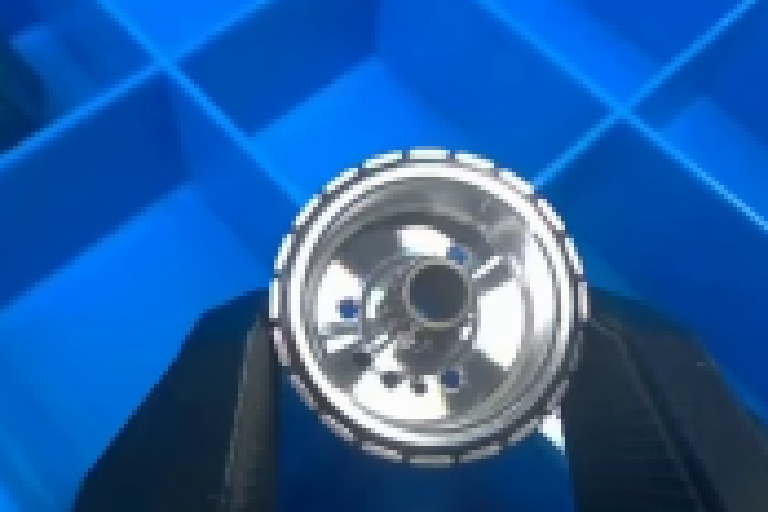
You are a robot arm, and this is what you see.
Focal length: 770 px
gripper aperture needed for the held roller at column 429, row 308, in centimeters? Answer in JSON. {"answer_cm": 3.8}
